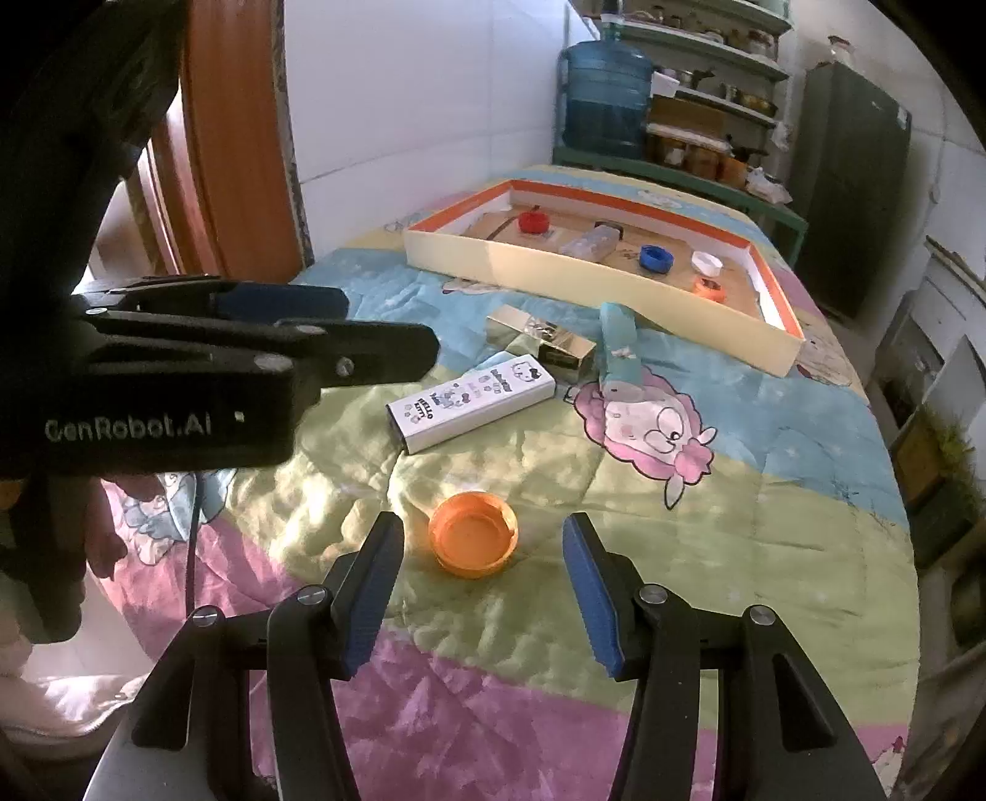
After mirroring the image left-to-right, would the orange door located at column 241, row 154 sit to the left or right of the orange cap located at column 474, row 535? Answer: Right.
Which side of the orange door located at column 241, row 154 would I tap, right or left as seen in the image, to move it farther from the orange cap located at column 474, row 535? Answer: Right.
